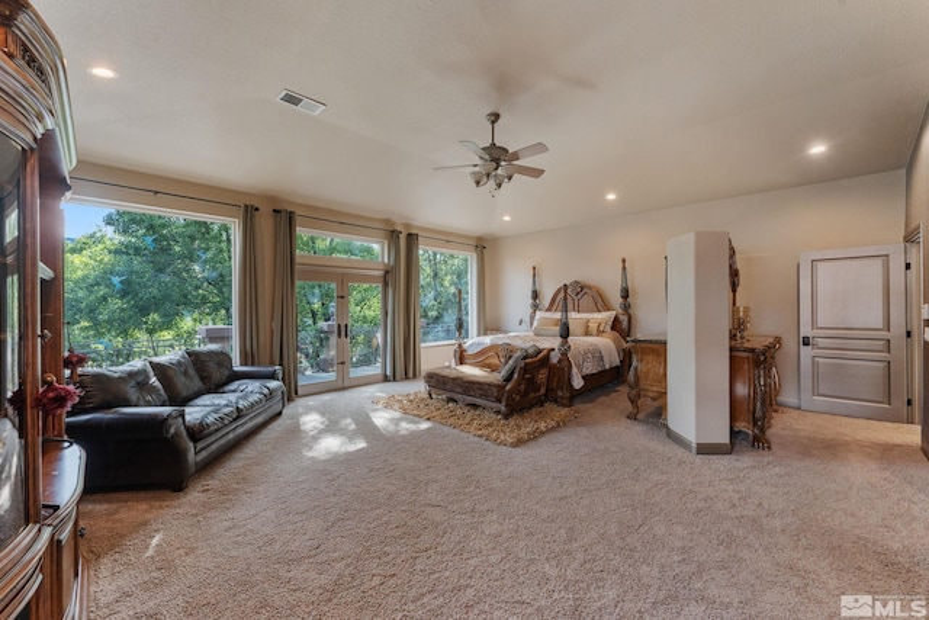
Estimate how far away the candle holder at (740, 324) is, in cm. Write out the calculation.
Edges: (742, 305), (740, 343)
True size ~ 41.2 cm
Apparent size = sqrt((742 - 740)**2 + (343 - 305)**2) = 38 px
Focal length ~ 380 px
Depth = focal length * true size / apparent size = 380 * 41.2 / 38 = 412.0 cm
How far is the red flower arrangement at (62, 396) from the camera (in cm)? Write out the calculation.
Edges: (41, 386), (78, 403)
True size ~ 13.3 cm
Apparent size = sqrt((78 - 41)**2 + (403 - 386)**2) = 41 px
Depth = focal length * true size / apparent size = 380 * 13.3 / 41 = 123.3 cm
